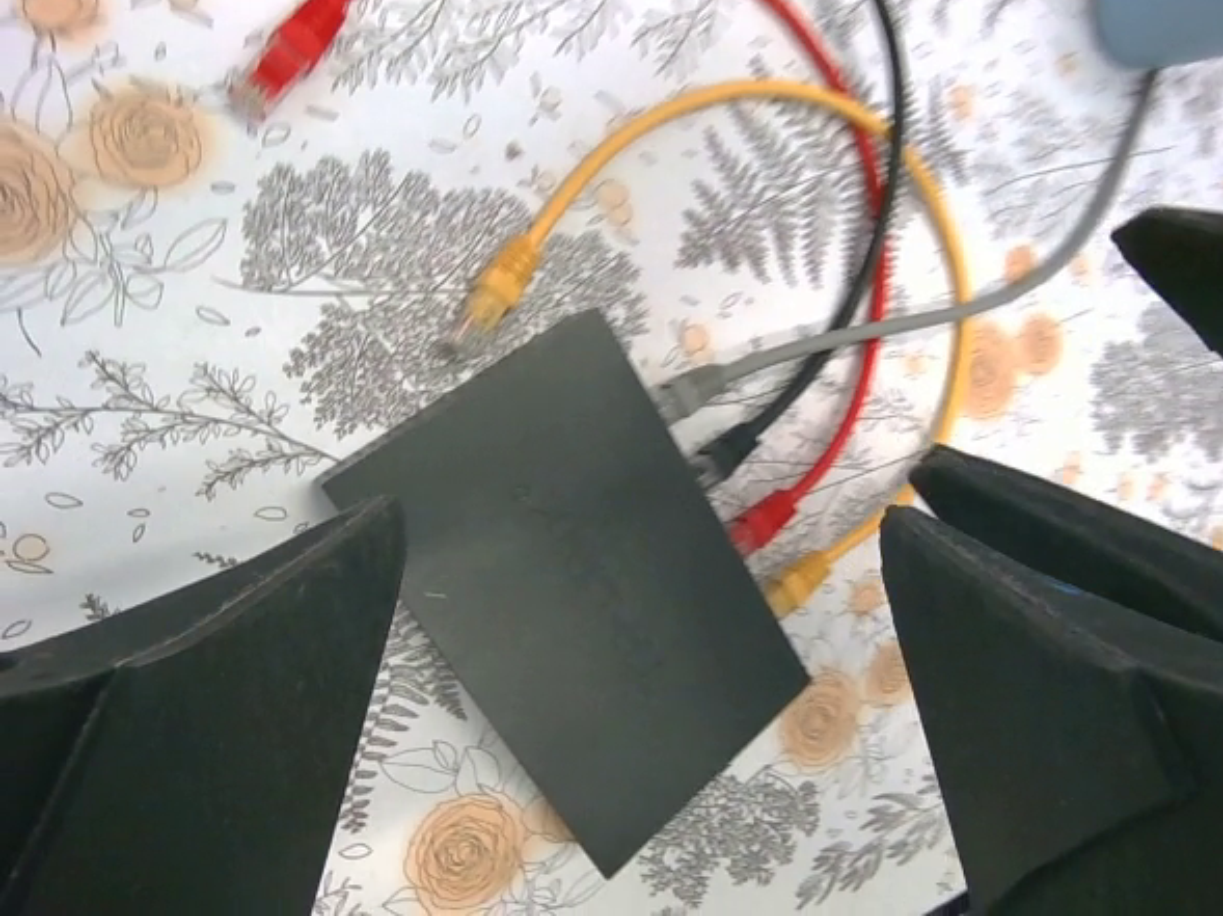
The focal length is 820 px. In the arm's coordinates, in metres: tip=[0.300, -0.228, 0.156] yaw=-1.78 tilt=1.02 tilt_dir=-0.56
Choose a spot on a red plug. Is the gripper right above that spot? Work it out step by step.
Red plug: pixel (297, 44)
Spot straight below the gripper: (469, 501)
Error right in the picture ≈ -0.050 m
Error up in the picture ≈ 0.130 m
Picture right, in the arm's axes = (cos(yaw), sin(yaw)) = (cos(-1.78), sin(-1.78)) = (-0.208, -0.978)
Picture up, in the arm's axes = (-sin(yaw), cos(yaw)) = (0.978, -0.208)
Move = error right × picture right + error up × picture up = -0.050 × (-0.208, -0.978) + 0.130 × (0.978, -0.208) = (0.138, 0.022) m
New position = tip + move = (0.300, -0.228) + (0.138, 0.022) = (0.438, -0.206) m
Length of the move = √(0.138² + 0.022²) = 0.140 m
Lined up (within 0.02 m)? 0.140 ≥ 0.02, so no
